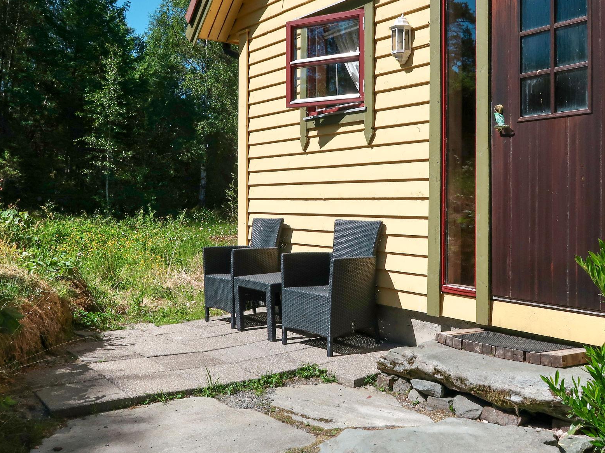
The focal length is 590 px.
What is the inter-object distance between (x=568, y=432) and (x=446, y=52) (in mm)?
2789

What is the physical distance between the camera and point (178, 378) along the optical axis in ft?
12.4

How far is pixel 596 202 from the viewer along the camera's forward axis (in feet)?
10.8

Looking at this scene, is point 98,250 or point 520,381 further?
point 98,250

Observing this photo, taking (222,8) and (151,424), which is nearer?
(151,424)

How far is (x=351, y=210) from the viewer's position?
17.1 ft

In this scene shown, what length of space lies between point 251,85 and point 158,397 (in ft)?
13.5

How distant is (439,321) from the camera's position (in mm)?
4392

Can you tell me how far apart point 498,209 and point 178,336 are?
9.47ft

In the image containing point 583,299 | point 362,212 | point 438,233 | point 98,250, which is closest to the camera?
point 583,299

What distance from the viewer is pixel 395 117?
473 cm

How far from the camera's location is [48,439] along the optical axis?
289cm

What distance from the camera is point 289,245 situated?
601cm

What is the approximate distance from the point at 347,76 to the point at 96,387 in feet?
10.7

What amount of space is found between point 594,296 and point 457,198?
129 cm

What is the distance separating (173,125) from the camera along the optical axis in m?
24.6

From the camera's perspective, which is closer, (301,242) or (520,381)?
(520,381)

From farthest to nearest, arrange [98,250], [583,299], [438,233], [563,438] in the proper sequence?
1. [98,250]
2. [438,233]
3. [583,299]
4. [563,438]

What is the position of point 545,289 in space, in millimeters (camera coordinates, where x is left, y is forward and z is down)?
(-1478, 3586, 383)

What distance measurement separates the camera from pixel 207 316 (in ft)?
19.1

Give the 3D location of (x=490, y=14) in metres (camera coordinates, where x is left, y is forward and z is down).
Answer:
(-1.27, 3.89, -1.42)

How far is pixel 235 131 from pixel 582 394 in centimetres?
2421

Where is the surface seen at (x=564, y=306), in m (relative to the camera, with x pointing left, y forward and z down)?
(-1.54, 3.47, 0.47)
